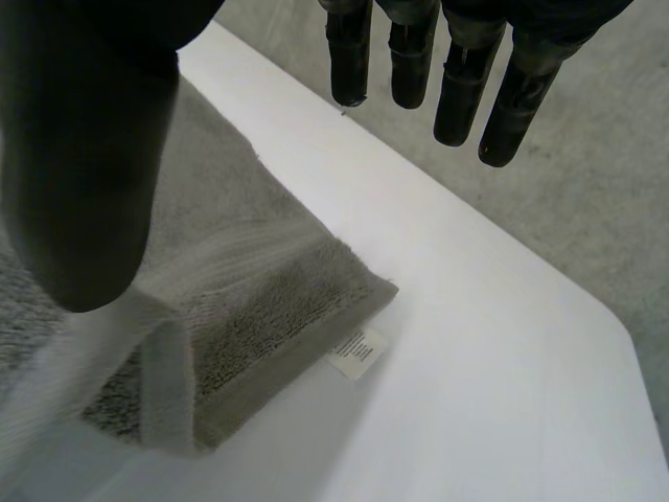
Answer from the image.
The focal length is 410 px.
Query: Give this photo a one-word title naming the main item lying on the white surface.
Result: Towel
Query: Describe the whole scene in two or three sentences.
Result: A grey towel with a small white label lies partly folded on a smooth white surface. Black robotic fingers reach in from the top of the view, with a large dark digit on the left. A grey, concrete-like floor shows beyond the edge of the surface.
Query: Of the small white label seen at (358,352) and the spot at (460,263), which sits deeper in the scene?
Result: the spot at (460,263)
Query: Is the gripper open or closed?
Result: It is open.
